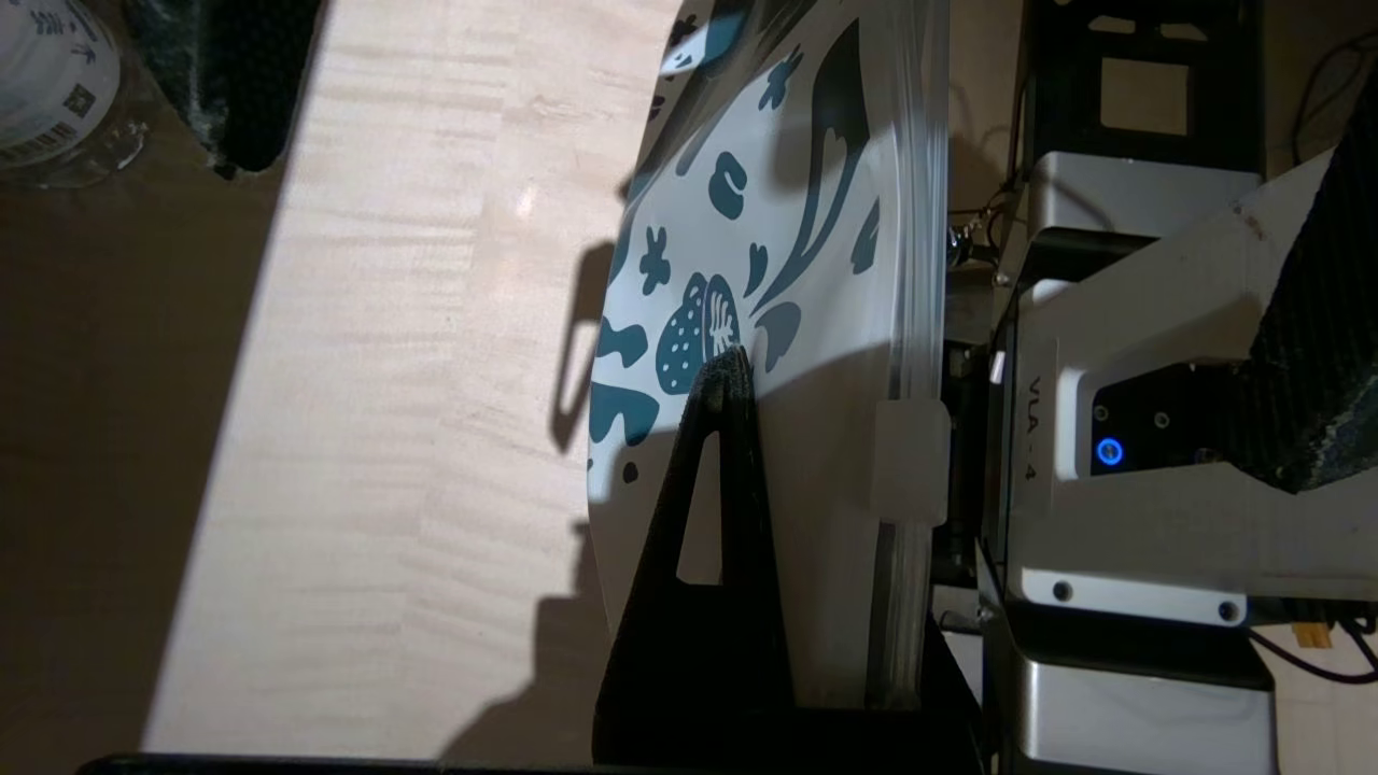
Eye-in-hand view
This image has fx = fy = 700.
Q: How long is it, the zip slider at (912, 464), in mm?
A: 13 millimeters.
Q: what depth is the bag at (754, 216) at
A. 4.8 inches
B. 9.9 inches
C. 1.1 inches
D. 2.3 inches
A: A.
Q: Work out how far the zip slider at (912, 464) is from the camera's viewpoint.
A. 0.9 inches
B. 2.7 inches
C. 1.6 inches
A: B.
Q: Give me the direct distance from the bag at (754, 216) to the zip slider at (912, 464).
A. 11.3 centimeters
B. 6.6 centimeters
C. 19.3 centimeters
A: B.
